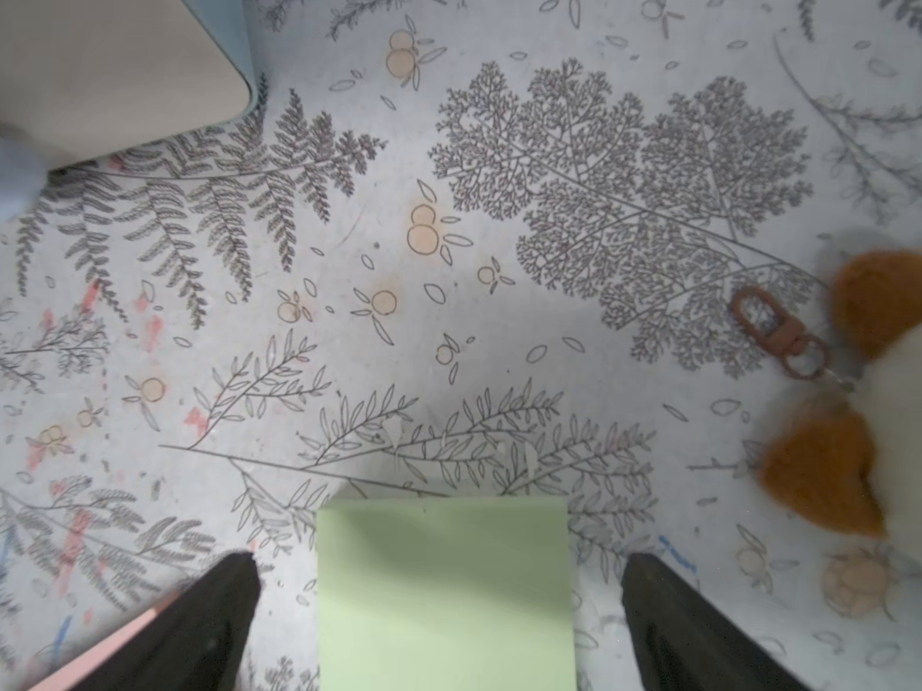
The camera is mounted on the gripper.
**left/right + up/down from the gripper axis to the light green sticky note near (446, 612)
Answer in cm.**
Shift 0.1cm right and 2.4cm down.

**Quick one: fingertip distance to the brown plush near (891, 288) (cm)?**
I estimate 13.9cm.

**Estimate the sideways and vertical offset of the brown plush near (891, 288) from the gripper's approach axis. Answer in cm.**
Move the gripper 12.1cm right and 5.4cm up.

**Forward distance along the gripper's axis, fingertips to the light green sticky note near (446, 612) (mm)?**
6mm more.

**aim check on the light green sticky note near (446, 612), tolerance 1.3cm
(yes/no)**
No.

